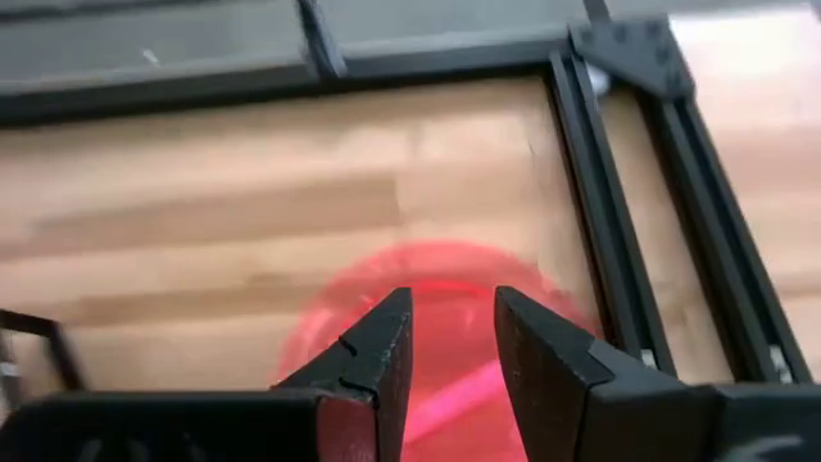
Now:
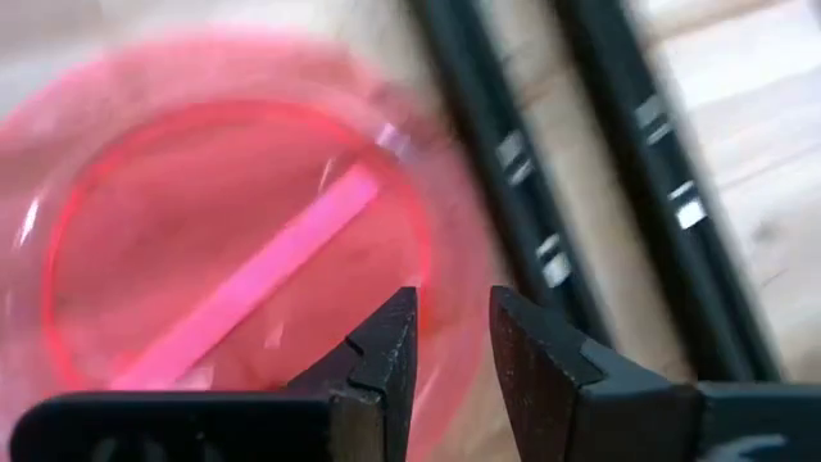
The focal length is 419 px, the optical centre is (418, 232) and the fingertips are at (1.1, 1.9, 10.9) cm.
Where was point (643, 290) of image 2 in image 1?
out of view
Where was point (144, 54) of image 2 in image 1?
[412, 247]
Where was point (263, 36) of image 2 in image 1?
[485, 246]
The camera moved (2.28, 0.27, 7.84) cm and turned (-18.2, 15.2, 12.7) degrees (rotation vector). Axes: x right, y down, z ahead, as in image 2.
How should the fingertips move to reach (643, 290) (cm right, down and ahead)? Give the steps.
In image 1: out of view, so can't triangulate
Depth by eye: about 16.4 cm
Right of the camera = (x - centre x) * depth / focal length = (643 - 418) * 16.4 / 419 = 8.8 cm
Down from the camera = (y - centre y) * depth / focal length = (290 - 232) * 16.4 / 419 = 2.3 cm
Offset = (right, down, depth) - fingertips = (8.8, 2.3, 16.4) - (1.1, 1.9, 10.9) = (7.7, 0.4, 5.5) cm
Between the fingers? no
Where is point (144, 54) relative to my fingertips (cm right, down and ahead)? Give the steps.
In image 1: (412, 247)
Lens distortion: small
With the camera's turn undone = (412, 247) rotated by (18.2, -15.2, -12.7) degrees = (283, 123)
Disparity in x = 283 - 144 = 139 px
Pixels from centre = 283 - 418 = -135 px
Depth = (focal length * move right - pixels from centre * move ahead) / disparity = (419 * 2.28 - (-135) * 7.84) / 139 = (955.32 - (-1058.4)) / 139 = 2013.72 / 139 = 14.5 cm
Right of the camera = (x - centre x) * depth / focal length = (144 - 418) * 14.5 / 419 = -9.5 cm
Down from the camera = (y - centre y) * depth / focal length = (54 - 232) * 14.5 / 419 = -6.2 cm
Offset = (right, down, depth) - fingertips = (-9.5, -6.2, 14.5) - (1.1, 1.9, 10.9) = (-10.6, -8.1, 3.6) cm
Between the fingers? no
